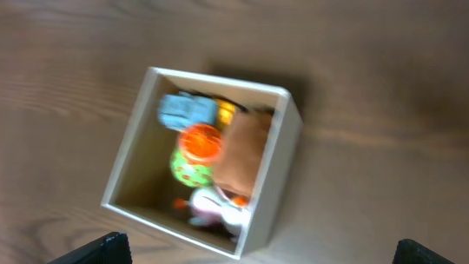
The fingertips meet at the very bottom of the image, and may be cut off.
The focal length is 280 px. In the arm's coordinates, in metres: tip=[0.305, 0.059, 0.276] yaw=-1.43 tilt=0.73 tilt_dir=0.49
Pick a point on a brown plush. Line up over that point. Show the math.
Brown plush: at (246, 135)
Where the gripper would land: (325, 236)
Gap right in the image: about -0.077 m
Gap up in the image: about 0.112 m
Image right, in the arm's axes = (cos(yaw), sin(yaw)) = (cos(-1.43), sin(-1.43)) = (0.140, -0.990)
Image up, in the arm's axes = (-sin(yaw), cos(yaw)) = (0.990, 0.140)
Move = gap right * image right + gap up * image up = -0.077 * (0.140, -0.990) + 0.112 * (0.990, 0.140) = (0.100, 0.092) m
Target = tip + move = (0.305, 0.059) + (0.100, 0.092) = (0.405, 0.151) m
Distance to move = sqrt(0.100^2 + 0.092^2) = 0.136 m
Lined up to begin with (within 0.02 m)? 0.136 >= 0.02, so no
